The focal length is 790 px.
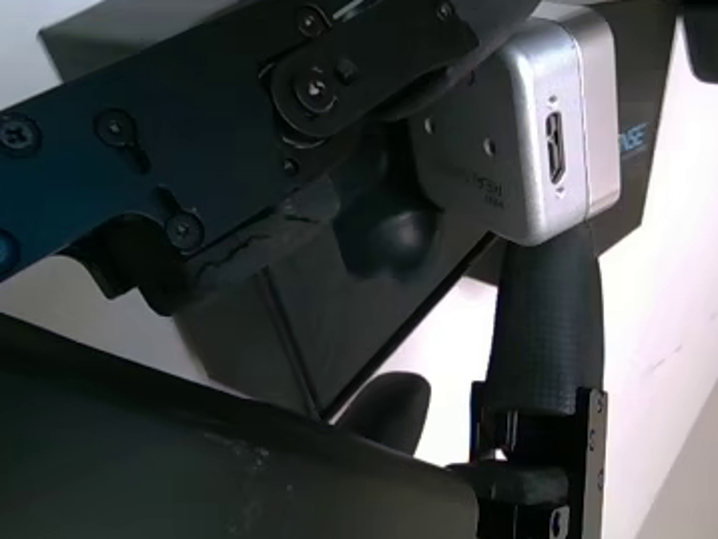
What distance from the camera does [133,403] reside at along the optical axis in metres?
0.062

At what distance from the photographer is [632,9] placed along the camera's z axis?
265 millimetres

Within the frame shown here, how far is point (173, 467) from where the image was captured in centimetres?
6.4

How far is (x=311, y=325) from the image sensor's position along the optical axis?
150 millimetres

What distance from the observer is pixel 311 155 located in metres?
0.092

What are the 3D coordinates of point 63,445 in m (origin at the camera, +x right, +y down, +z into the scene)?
(-0.021, 0.013, 0.058)

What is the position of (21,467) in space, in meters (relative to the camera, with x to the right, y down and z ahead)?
(-0.023, 0.014, 0.056)

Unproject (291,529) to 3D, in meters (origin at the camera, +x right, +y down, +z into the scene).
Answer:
(-0.006, 0.024, 0.073)

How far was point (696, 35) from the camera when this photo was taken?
336 mm

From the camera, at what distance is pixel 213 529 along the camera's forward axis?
6.7 cm

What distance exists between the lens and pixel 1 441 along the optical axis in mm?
55

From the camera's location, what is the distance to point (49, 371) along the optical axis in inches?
2.28
